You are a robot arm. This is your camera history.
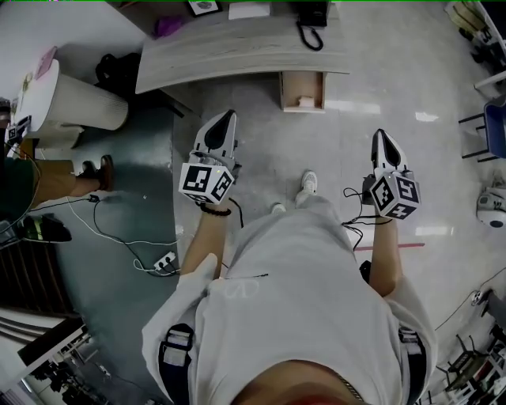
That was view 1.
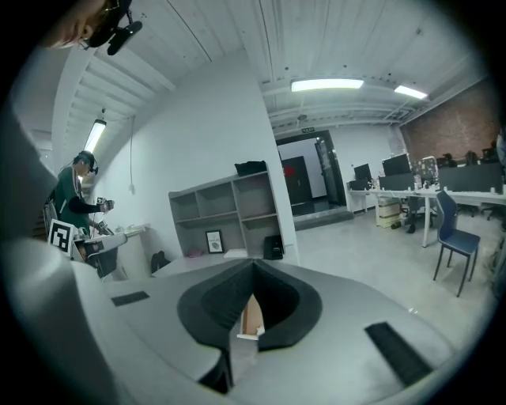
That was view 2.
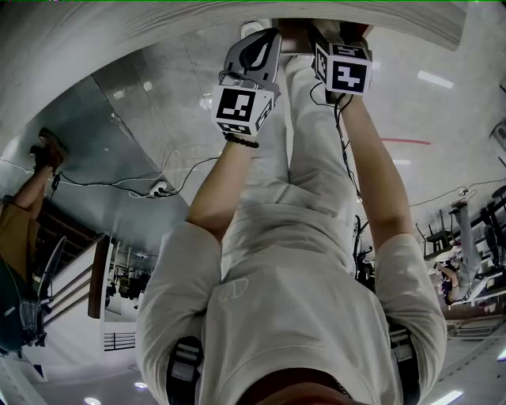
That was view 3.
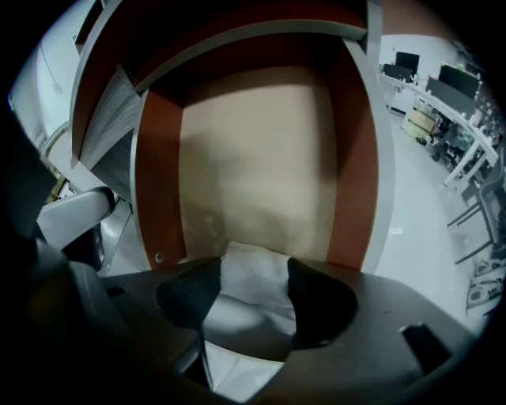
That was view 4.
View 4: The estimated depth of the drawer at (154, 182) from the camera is 0.10 metres.
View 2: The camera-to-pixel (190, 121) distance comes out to 0.97 metres.
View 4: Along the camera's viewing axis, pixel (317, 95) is 0.09 metres out.
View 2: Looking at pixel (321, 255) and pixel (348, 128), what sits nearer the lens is pixel (321, 255).
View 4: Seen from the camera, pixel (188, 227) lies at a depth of 0.14 metres.
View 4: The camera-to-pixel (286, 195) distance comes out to 0.11 metres.
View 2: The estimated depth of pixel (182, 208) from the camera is 1.00 metres.
